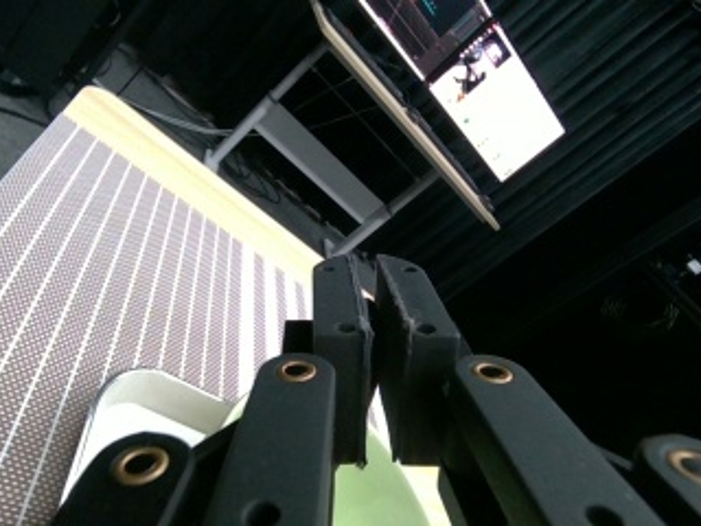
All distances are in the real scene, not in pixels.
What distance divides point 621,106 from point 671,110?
0.273m

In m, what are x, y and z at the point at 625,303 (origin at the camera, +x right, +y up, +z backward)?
(0.935, -0.139, -1.676)

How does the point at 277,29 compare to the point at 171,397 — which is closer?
the point at 171,397

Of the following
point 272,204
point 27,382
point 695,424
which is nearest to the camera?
point 27,382

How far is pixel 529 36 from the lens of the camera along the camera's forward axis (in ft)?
7.023

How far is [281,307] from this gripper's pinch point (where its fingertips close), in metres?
0.255

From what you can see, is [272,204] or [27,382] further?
[272,204]

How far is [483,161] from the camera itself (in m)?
2.115

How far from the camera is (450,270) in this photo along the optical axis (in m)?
2.745

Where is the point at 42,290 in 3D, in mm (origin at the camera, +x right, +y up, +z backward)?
(-139, -12, -204)

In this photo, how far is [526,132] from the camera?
206.2 centimetres

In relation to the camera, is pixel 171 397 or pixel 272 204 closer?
pixel 171 397

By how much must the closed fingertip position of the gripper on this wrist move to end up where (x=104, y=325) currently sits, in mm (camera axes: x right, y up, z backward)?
(-121, -23, -106)

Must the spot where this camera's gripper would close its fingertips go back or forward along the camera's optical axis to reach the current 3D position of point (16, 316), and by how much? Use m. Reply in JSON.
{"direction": "forward", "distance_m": 0.074}

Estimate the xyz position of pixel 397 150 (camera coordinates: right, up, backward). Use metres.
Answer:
(0.207, 0.505, -2.140)

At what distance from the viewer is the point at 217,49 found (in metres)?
1.945

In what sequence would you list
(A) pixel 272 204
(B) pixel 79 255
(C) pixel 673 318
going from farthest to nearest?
(A) pixel 272 204 → (C) pixel 673 318 → (B) pixel 79 255

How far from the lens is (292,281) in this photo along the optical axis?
40.1 cm

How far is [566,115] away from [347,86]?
1140mm

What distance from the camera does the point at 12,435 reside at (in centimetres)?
15.9

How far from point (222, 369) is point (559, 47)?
240.3cm

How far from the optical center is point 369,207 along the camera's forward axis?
2.190 metres

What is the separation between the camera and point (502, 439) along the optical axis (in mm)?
57

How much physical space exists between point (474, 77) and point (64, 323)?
1955 millimetres

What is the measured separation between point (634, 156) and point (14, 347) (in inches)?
114.66

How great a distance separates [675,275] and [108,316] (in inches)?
71.02

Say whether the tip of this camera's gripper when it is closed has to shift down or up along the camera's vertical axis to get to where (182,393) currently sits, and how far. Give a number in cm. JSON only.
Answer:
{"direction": "down", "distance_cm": 5.4}
